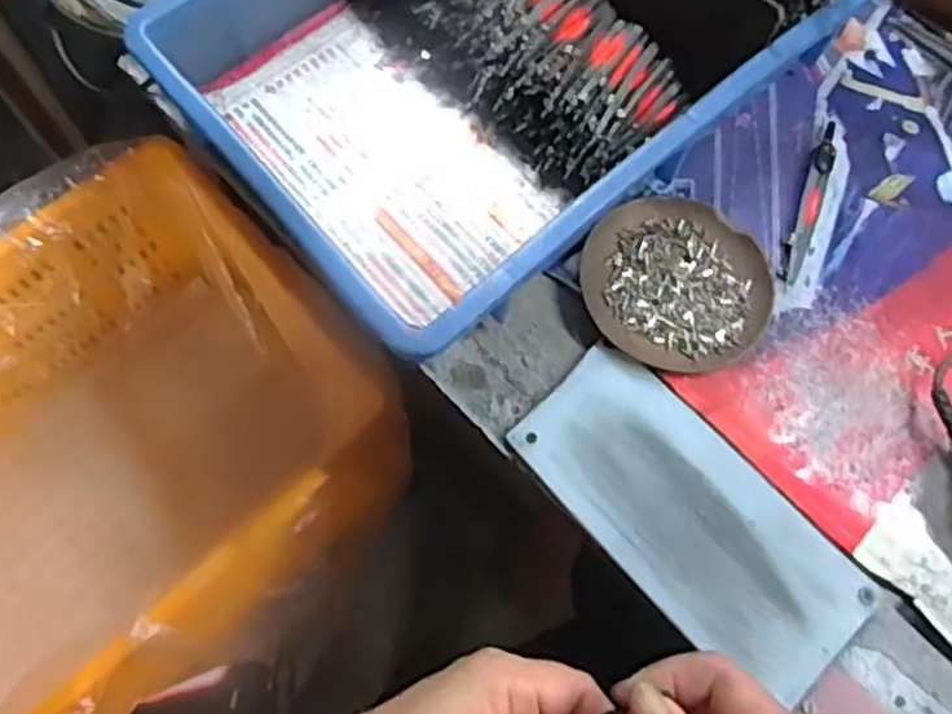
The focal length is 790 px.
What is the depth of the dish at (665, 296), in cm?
49.2
